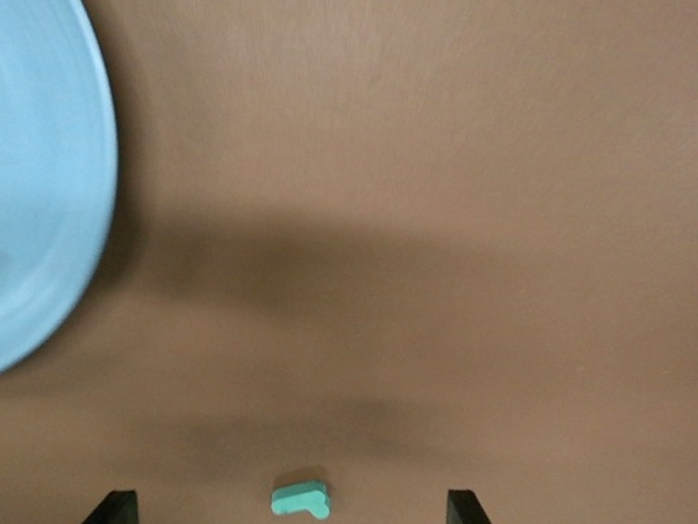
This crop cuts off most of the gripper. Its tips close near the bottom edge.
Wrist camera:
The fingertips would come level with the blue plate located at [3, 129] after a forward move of three centimetres.
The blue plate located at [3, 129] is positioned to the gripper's left.
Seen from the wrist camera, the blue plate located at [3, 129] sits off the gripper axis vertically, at twelve centimetres up.
